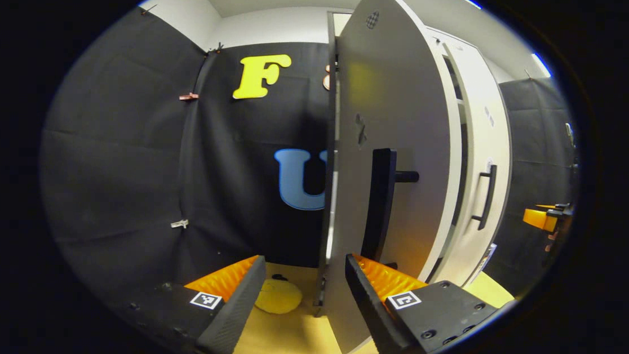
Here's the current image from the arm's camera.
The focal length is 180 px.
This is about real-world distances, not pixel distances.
| Euclidean distance the point at (264, 87) to the point at (221, 131) | 34 cm. |
| line length the point at (314, 78) to the point at (204, 94) | 60 cm. |
| direct distance the point at (291, 137)–the point at (288, 299) | 79 cm. |
| the point at (291, 137)/the point at (288, 299) farther from lens | The point at (291, 137). |
| the point at (211, 169) distance to camera | 80 cm. |
| lens-to-point at (204, 94) distance | 74 cm. |
